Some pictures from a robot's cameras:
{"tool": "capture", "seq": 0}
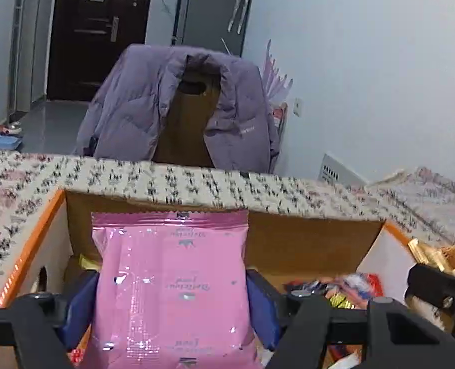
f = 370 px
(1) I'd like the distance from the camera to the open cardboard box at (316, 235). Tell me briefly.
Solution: About 36 cm from the camera.
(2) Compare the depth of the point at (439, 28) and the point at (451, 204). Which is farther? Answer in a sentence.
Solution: The point at (439, 28) sits farther back.
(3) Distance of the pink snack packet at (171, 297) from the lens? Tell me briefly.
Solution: Approximately 13 cm.
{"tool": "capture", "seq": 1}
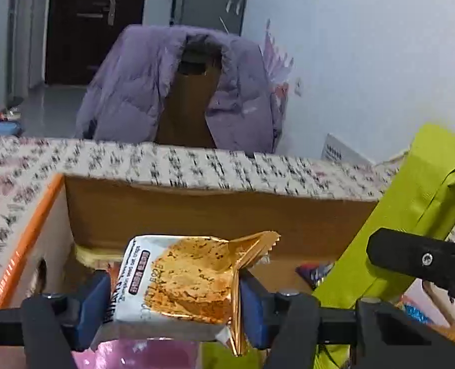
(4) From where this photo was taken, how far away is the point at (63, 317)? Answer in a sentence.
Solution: Its depth is about 9 cm.
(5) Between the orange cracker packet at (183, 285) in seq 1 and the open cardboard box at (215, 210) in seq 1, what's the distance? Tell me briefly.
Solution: ~18 cm
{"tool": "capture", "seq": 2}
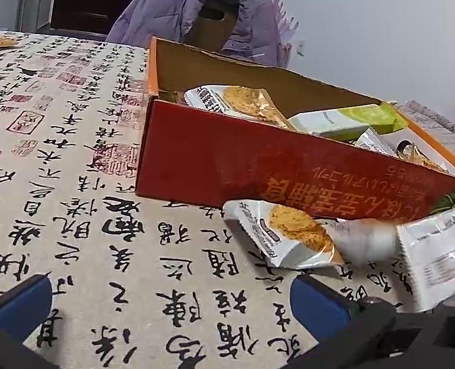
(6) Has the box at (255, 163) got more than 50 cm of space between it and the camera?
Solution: no
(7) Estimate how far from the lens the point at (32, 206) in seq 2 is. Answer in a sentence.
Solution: I'd say 20 cm.
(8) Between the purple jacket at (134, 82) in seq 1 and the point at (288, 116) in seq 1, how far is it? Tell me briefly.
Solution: Roughly 114 cm.
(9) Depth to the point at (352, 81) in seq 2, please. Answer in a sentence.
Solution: It's 152 cm away.
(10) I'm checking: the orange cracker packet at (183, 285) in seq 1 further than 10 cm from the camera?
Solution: yes
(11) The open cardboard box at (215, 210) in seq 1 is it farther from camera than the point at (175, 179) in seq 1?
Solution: no
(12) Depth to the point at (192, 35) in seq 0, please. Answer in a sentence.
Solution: That's 283 cm.
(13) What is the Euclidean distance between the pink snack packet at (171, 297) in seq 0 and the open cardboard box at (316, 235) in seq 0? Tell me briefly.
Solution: About 26 cm.
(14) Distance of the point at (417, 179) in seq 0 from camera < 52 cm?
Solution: no
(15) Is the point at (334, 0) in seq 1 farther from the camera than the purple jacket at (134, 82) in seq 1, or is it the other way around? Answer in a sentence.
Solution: The point at (334, 0) in seq 1 sits farther back.
